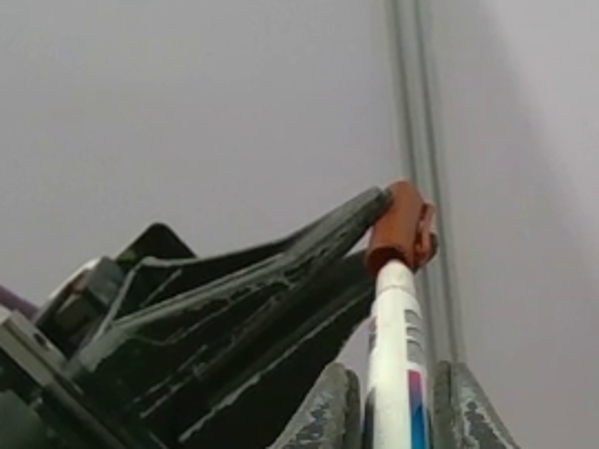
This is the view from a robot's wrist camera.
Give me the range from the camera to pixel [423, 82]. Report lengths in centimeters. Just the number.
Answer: 99.7
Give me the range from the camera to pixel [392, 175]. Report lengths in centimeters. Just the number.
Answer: 98.9
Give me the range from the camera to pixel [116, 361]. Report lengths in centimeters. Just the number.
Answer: 24.0
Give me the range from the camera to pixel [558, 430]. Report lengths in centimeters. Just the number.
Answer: 87.1
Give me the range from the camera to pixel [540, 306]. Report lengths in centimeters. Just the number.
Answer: 88.3
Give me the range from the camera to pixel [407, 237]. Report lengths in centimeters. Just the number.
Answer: 22.7
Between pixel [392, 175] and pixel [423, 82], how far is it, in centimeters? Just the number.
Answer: 10.3
